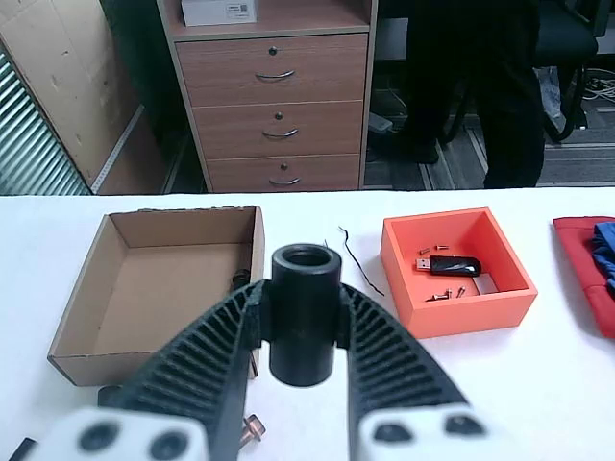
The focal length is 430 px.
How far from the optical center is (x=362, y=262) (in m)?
0.43

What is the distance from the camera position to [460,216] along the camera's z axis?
40.2 cm

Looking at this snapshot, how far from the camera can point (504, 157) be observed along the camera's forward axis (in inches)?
43.46

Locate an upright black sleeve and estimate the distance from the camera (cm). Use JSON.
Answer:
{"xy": [306, 313], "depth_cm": 13.5}

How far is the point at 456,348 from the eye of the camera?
0.36 m

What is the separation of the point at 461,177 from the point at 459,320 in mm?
1194

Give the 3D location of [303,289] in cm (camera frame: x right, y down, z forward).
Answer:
(-0.4, 1.8, 13.2)

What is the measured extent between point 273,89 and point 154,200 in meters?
0.71

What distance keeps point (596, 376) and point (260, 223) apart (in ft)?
1.01

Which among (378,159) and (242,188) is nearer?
(242,188)

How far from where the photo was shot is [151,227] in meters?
0.43

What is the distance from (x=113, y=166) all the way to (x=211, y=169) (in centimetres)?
28.1

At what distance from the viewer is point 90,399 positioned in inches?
13.52

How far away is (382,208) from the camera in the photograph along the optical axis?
1.560ft

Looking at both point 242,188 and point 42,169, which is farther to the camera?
point 242,188

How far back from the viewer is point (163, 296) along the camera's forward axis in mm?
406

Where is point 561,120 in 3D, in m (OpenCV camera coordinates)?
(0.917, -0.411, 1.622)

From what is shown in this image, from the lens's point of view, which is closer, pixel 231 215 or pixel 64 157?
pixel 231 215
